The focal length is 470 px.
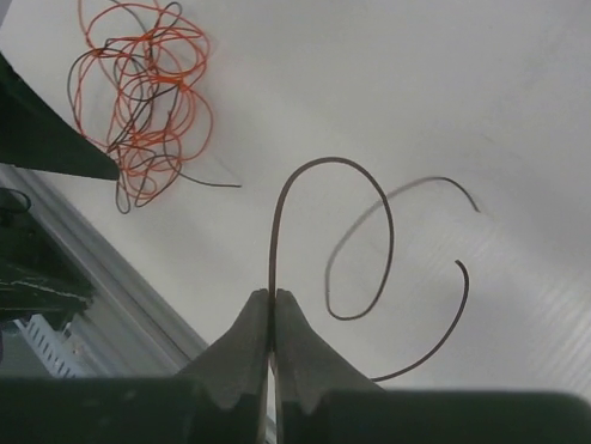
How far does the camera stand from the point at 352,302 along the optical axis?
37.0 centimetres

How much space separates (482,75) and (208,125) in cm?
23.7

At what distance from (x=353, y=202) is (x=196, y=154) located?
16.2 centimetres

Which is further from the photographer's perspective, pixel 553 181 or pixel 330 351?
pixel 553 181

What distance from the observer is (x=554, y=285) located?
0.316 metres

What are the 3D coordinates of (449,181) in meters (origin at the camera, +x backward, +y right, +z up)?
(-0.351, 0.113, 0.030)

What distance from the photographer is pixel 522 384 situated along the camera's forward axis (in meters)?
0.317

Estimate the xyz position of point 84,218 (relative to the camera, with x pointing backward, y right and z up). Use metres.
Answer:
(-0.499, -0.230, 0.005)

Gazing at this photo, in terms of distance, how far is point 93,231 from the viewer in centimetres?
49.2

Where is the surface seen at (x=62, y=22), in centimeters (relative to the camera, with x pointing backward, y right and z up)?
(-54.2, -27.2, 23.3)

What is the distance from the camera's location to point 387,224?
1.199ft

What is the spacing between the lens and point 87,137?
50.8 cm

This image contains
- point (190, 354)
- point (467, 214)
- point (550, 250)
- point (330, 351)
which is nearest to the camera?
point (330, 351)

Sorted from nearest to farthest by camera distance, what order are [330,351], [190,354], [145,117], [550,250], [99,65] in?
[330,351], [550,250], [190,354], [145,117], [99,65]

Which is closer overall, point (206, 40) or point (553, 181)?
point (553, 181)

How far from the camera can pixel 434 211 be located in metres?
0.352

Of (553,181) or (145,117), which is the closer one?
(553,181)

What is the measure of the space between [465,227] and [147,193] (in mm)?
300

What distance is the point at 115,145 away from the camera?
1.591 feet

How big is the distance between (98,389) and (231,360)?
0.055m

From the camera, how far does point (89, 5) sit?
526 mm

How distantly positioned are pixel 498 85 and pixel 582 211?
105mm

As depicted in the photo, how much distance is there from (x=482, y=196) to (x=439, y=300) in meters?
0.081
